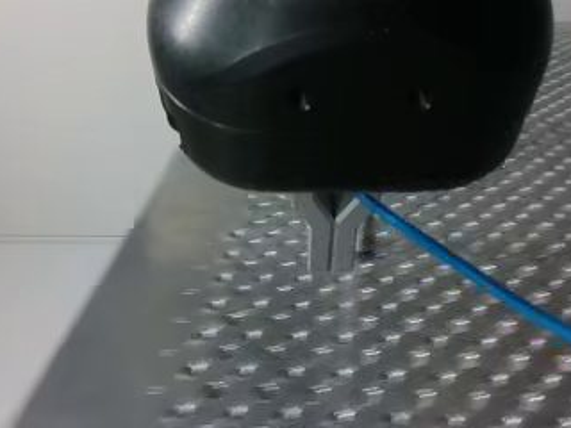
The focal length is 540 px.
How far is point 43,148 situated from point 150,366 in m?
1.258

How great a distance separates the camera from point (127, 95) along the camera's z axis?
49.38 inches

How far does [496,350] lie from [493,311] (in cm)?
2.5

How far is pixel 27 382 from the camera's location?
108.2cm

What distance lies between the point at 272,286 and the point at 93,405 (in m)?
0.096

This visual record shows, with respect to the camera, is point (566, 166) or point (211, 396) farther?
point (566, 166)

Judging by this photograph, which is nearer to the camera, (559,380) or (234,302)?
(559,380)

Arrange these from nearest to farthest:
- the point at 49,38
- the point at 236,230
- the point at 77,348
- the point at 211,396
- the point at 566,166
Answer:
the point at 211,396, the point at 77,348, the point at 236,230, the point at 566,166, the point at 49,38

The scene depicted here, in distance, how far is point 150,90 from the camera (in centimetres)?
124.4

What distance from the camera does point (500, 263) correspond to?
0.275 m

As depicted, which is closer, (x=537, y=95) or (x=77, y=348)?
(x=77, y=348)

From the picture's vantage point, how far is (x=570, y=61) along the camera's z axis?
21.47 inches

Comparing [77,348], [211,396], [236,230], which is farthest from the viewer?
[236,230]

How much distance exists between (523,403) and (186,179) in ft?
0.801

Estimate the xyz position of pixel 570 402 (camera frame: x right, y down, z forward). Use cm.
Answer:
(10.7, 7.1, 20.1)

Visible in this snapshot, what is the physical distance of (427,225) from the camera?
1.003 feet

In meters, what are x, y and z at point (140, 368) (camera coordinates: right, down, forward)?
(-0.060, 0.064, 0.223)

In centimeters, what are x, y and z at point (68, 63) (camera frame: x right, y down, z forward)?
(-48.0, -33.3, 122.0)

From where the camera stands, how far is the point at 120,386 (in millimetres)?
215

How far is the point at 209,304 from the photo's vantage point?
0.840ft

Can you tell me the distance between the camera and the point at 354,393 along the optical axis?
0.683ft

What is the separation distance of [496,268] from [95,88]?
115.9 cm
